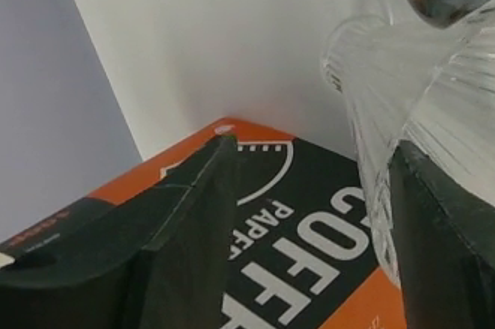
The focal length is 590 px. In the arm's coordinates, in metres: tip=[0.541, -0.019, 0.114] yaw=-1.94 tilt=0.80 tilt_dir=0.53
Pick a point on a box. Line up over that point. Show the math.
Box: at (314, 317)
Where the gripper would land: (461, 59)
Error right in the image ≈ -0.008 m
Error up in the image ≈ -0.066 m
Image right, in the arm's axes = (cos(yaw), sin(yaw)) = (cos(-1.94), sin(-1.94)) = (-0.361, -0.933)
Image up, in the arm's axes = (-sin(yaw), cos(yaw)) = (0.933, -0.361)
Move = error right × image right + error up × image up = -0.008 × (-0.361, -0.933) + (-0.066) × (0.933, -0.361) = (-0.059, 0.031) m
New position = tip + move = (0.541, -0.019) + (-0.059, 0.031) = (0.482, 0.012) m
Distance to move = √((-0.059)² + 0.031²) = 0.067 m
Already lined up (within 0.02 m)? 0.067 ≥ 0.02, so no
